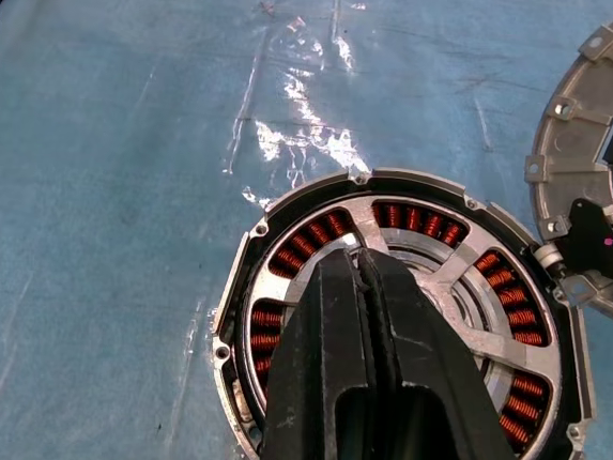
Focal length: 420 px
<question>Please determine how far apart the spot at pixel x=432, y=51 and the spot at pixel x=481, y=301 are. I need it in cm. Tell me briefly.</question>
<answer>Best guess: 15.2 centimetres.</answer>
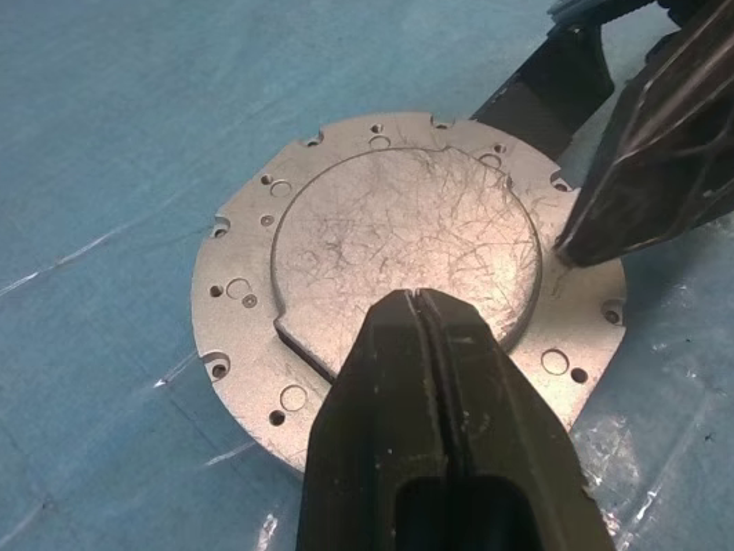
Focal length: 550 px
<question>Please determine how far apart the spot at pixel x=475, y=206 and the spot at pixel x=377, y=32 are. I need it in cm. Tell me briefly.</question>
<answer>Best guess: 14.8 centimetres.</answer>
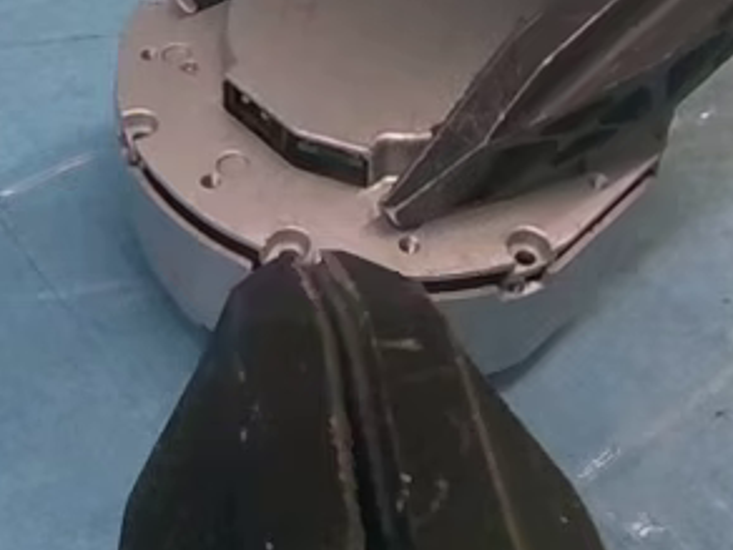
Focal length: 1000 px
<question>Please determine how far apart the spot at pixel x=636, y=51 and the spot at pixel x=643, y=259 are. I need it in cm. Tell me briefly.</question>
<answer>Best guess: 7.9 centimetres.</answer>
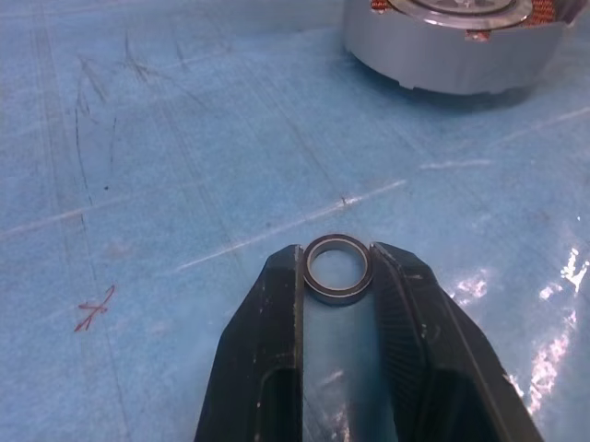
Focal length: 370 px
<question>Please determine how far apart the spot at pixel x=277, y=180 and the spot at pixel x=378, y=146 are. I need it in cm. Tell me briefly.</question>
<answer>Best guess: 4.2 centimetres.</answer>
